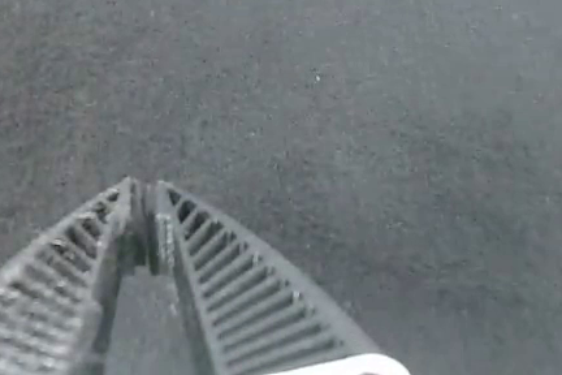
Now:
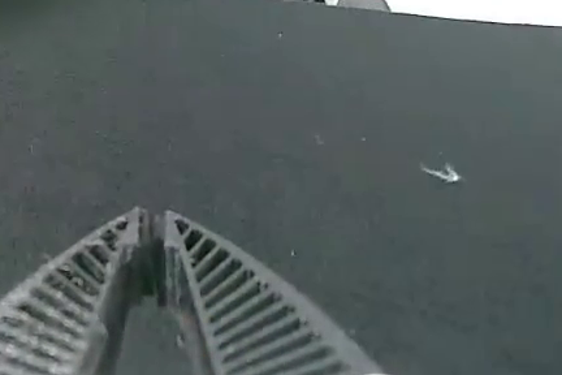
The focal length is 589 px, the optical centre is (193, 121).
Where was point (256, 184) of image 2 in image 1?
[274, 31]
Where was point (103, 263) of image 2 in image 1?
on the gripper
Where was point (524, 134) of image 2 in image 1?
out of view
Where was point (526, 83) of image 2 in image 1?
out of view
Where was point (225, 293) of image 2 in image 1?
on the gripper
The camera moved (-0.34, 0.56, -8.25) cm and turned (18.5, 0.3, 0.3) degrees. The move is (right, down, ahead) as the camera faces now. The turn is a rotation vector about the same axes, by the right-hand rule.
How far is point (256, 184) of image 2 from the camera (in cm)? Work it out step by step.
In image 1: (274, 31)
Lens distortion: small
Without the rotation = (274, 31) rotated by (-18.5, -0.3, -0.3) degrees = (271, 222)
Shift in y = 222 - 184 = 38 px
Pixels from centre = 222 - 121 = 101 px
Depth = (focal length · move down - pixels from centre · move ahead) / shift = (589 · 0.56 - 101 · (-8.25)) / 38 = (329.84 - (-833.25)) / 38 = 1163.09 / 38 = 30.6 cm
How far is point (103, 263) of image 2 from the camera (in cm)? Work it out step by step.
In image 1: it moves with the camera, so can't triangulate
Depth ≈ 10.6 cm
